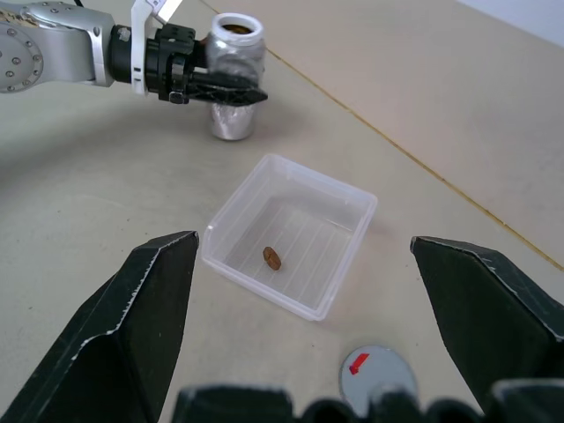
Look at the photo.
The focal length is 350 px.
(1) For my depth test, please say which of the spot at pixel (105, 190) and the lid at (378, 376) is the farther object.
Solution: The spot at pixel (105, 190).
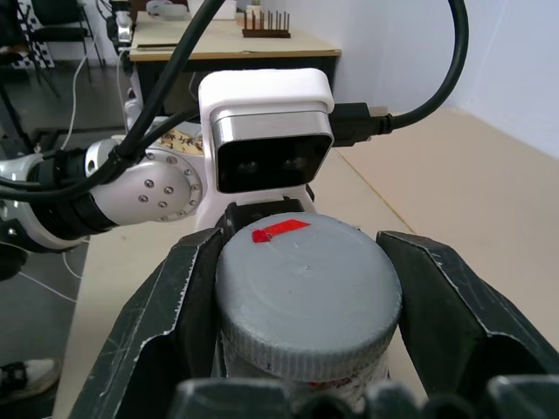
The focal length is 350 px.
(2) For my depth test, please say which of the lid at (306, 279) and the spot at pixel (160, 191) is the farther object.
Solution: The spot at pixel (160, 191).
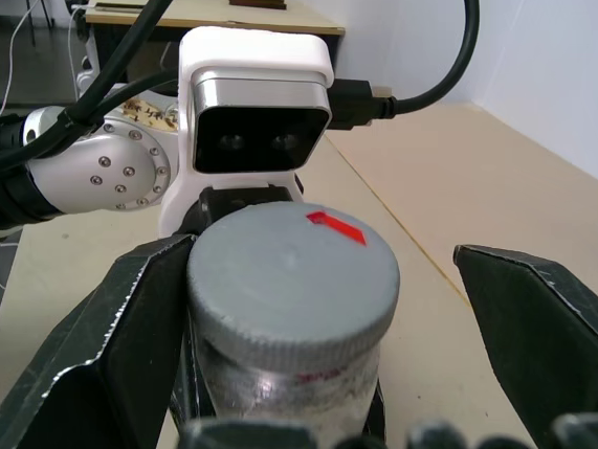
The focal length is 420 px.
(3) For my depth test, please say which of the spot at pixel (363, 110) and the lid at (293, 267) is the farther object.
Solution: The spot at pixel (363, 110).
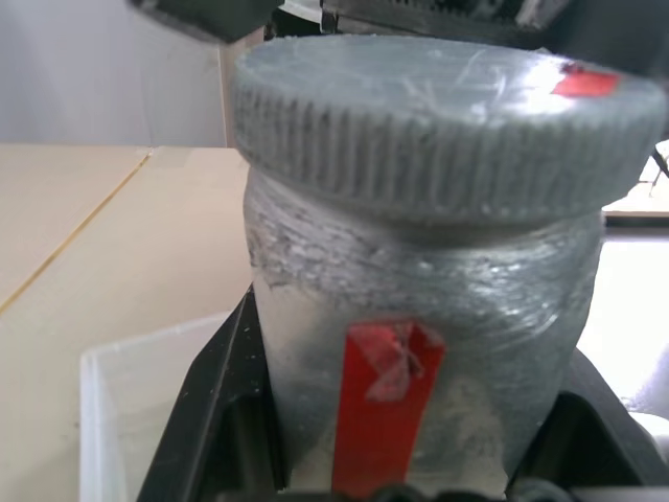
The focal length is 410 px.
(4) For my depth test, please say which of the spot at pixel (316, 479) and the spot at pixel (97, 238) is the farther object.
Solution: The spot at pixel (97, 238).
